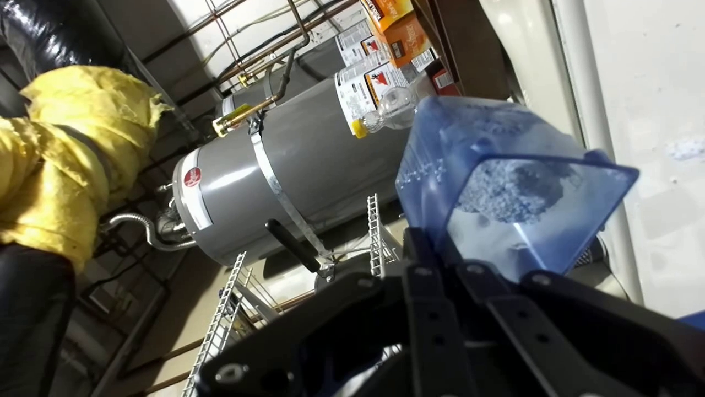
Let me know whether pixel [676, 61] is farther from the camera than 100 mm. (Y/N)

Y

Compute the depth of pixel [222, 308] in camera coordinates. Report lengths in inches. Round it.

36 in

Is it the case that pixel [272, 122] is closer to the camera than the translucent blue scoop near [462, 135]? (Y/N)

N

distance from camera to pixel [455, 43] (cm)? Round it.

46 cm

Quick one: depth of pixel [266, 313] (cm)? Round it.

101 cm

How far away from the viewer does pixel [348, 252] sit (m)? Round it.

1.30 m

